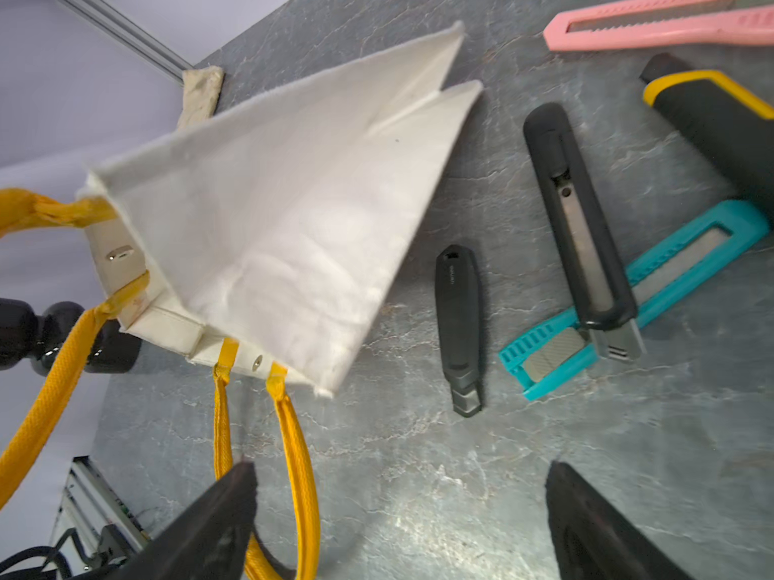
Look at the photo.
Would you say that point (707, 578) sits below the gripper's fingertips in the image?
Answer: Yes.
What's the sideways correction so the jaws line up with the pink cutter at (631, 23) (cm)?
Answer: Right by 14.5 cm.
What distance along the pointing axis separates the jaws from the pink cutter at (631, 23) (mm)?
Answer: Approximately 199 mm.
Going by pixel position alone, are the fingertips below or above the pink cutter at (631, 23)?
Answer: Below.
